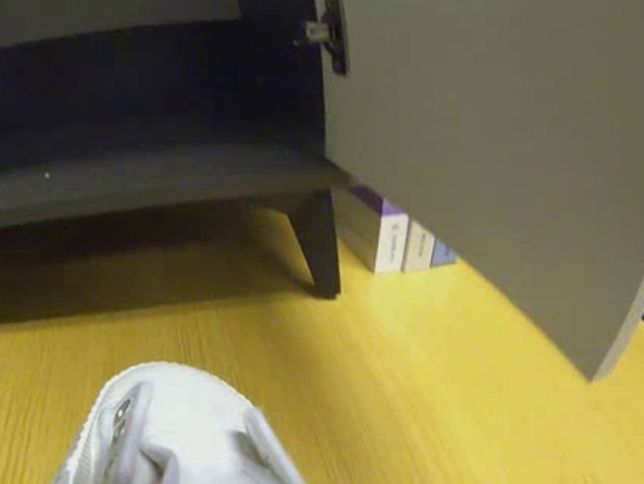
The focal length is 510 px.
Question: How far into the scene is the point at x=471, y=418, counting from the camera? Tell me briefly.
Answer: The depth at the point at x=471, y=418 is 315 mm.

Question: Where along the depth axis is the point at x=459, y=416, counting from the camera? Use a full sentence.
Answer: Seen from the camera, the point at x=459, y=416 lies at a depth of 315 mm.

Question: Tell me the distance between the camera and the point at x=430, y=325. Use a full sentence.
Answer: The distance between the lens and the point at x=430, y=325 is 403 mm.

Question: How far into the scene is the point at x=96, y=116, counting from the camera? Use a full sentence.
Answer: The camera sees the point at x=96, y=116 at a depth of 490 mm.

